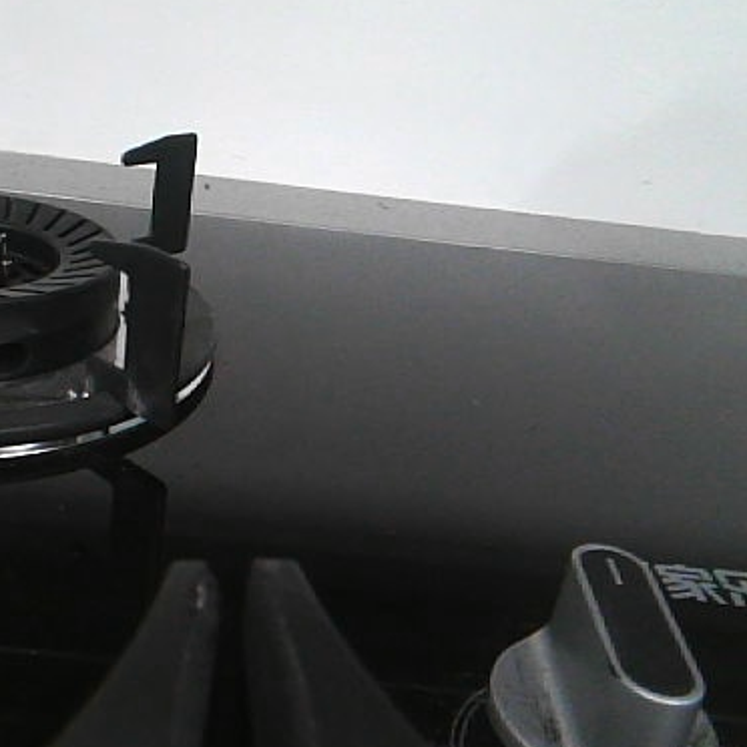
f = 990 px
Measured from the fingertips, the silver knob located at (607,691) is 3.8 in away.
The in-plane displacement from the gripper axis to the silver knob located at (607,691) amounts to 2.7 in to the right and 1.9 in down.
